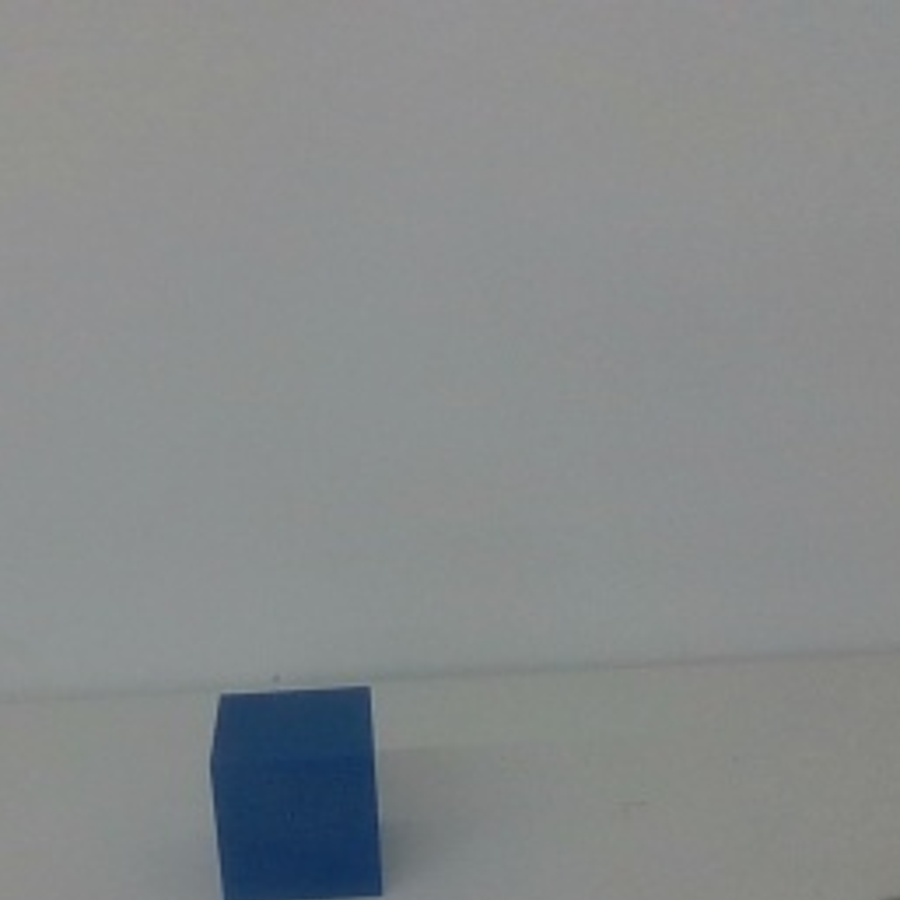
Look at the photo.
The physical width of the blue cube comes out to 0.050 m.
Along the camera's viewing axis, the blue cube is 0.493 m out.
